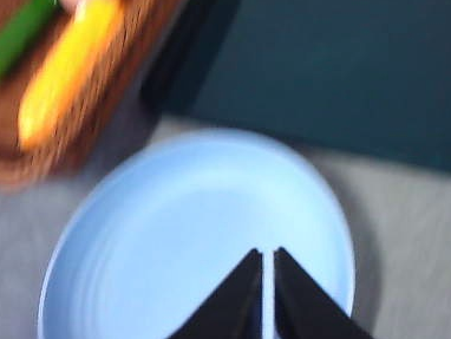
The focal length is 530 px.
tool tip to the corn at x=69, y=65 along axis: 30.2 cm.
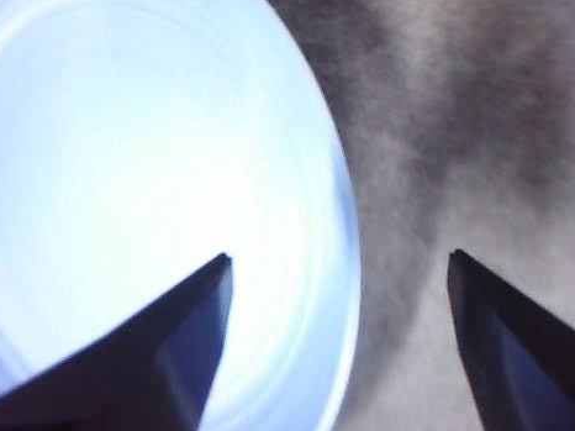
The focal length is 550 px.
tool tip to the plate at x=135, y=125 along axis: 6.7 cm.
